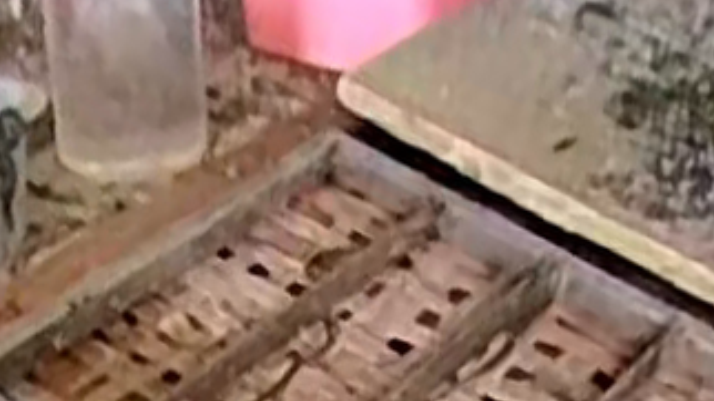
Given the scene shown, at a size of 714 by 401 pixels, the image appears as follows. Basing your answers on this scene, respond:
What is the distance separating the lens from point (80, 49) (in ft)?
2.793

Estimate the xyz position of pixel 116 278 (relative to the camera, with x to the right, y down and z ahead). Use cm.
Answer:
(-10.1, 3.2, 65.4)

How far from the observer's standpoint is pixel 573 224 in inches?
29.14

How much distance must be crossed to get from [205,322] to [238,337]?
1.9 cm

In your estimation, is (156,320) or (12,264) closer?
(156,320)

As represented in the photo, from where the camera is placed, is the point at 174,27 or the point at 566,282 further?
the point at 174,27

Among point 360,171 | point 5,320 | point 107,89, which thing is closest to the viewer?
point 5,320

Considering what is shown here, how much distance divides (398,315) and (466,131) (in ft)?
0.378

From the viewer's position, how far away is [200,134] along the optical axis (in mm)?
936

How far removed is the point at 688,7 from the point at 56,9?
0.366 meters

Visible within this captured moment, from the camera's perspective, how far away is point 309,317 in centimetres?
67.1

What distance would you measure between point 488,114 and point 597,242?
0.090 meters

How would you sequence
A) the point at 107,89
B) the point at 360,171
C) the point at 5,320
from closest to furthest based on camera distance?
the point at 5,320 → the point at 360,171 → the point at 107,89

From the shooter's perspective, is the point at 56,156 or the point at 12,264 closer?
the point at 12,264

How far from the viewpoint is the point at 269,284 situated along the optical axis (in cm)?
71.0

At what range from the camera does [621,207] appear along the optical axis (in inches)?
29.07

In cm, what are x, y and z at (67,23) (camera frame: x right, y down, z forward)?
(-15.9, -9.8, 85.1)

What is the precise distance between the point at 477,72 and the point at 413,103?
0.049m

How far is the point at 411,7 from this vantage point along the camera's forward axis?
1.066 metres

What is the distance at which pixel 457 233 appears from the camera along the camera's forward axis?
73.2 cm

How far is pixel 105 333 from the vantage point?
2.209 feet

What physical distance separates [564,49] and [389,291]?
8.36 inches

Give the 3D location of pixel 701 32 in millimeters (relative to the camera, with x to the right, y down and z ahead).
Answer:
(202, -99, 894)
